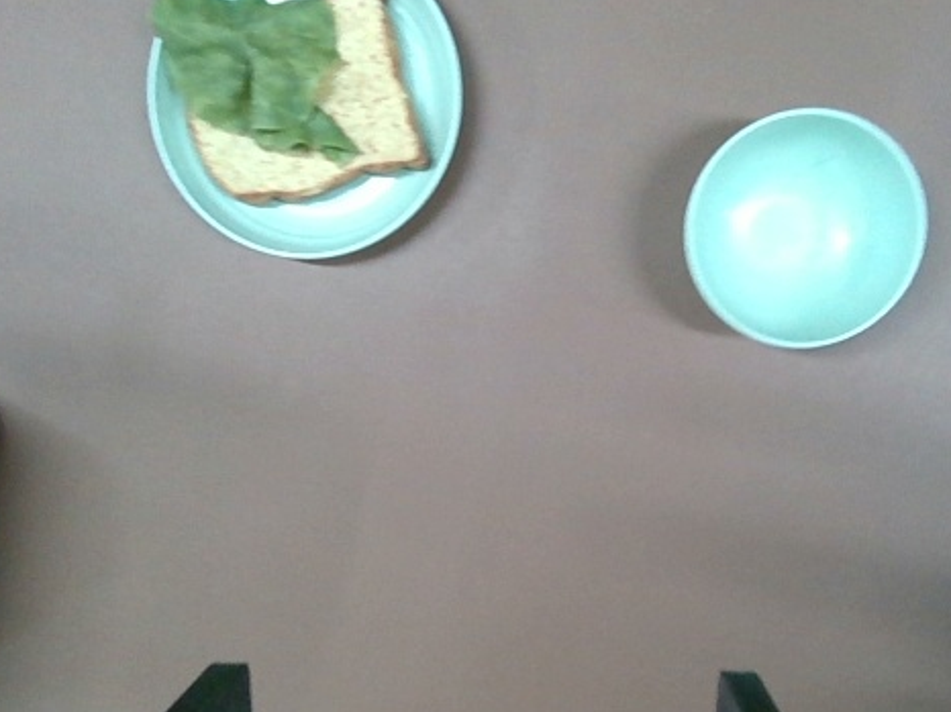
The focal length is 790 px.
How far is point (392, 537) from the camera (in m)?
0.55
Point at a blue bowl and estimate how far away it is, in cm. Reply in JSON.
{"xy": [807, 211], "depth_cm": 48.9}
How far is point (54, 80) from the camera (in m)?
0.52
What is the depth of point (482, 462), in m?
0.54
